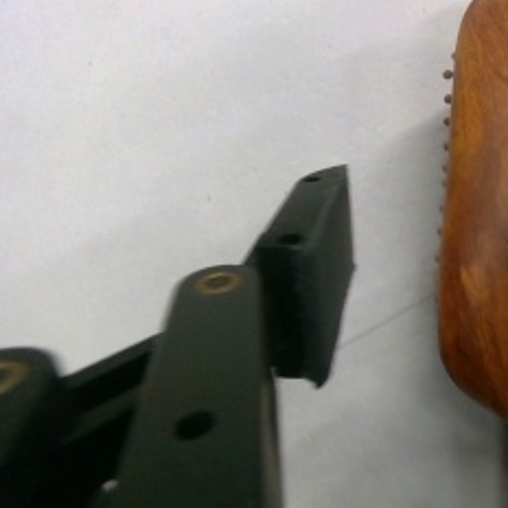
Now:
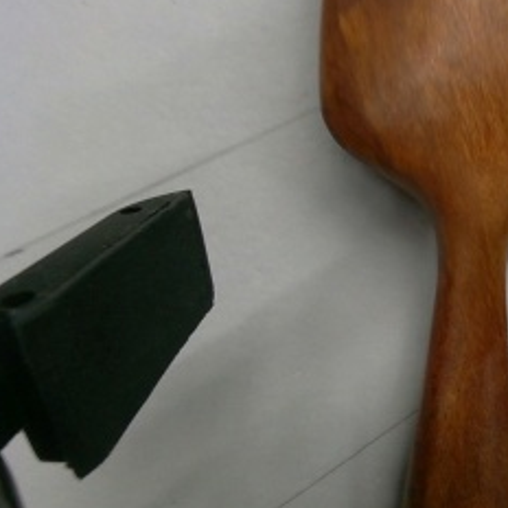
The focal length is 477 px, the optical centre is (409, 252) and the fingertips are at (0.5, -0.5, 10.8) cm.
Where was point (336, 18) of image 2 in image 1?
[457, 270]
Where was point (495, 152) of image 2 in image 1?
out of view
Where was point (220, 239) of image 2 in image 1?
[333, 439]
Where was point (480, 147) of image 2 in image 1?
out of view
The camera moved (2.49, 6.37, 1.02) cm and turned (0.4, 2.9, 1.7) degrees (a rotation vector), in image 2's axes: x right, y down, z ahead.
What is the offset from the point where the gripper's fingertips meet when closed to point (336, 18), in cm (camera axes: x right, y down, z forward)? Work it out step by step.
In image 1: (457, 270)
Lens distortion: small
Without the rotation = (457, 270) rotated by (-0.4, -2.9, -1.7) degrees = (433, 272)
Parallax in y = 272 - 18 = 254 px
Pixels from centre = 272 - 252 = 20 px
Depth = (focal length · move down - pixels from centre · move ahead) / parallax = (477 · 6.37 - 20 · 1.02) / 254 = (3038.49 - 20.4) / 254 = 3018.09 / 254 = 11.9 cm
Right of the camera = (x - centre x) · depth / focal length = (336 - 409) · 11.9 / 477 = -1.8 cm
Down from the camera = (y - centre y) · depth / focal length = (18 - 252) · 11.9 / 477 = -5.8 cm
From the fingertips = (right, down, depth) - fingertips = (-1.8, -5.8, 11.9) - (0.5, -0.5, 10.8) = (-2.3, -5.3, 1.1) cm
Is that point where the fingertips would close? no
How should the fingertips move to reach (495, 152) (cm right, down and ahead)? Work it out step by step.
In image 1: out of view, so can't triangulate
Depth by eye ≈ 11.3 cm
Right of the camera = (x - centre x) · depth / focal length = (495 - 409) · 11.3 / 477 = 2.0 cm
Down from the camera = (y - centre y) · depth / focal length = (152 - 252) · 11.3 / 477 = -2.4 cm
From the fingertips = (right, down, depth) - fingertips = (2.0, -2.4, 11.3) - (0.5, -0.5, 10.8) = (1.5, -1.9, 0.5) cm
Is that point where the fingertips would close? maybe
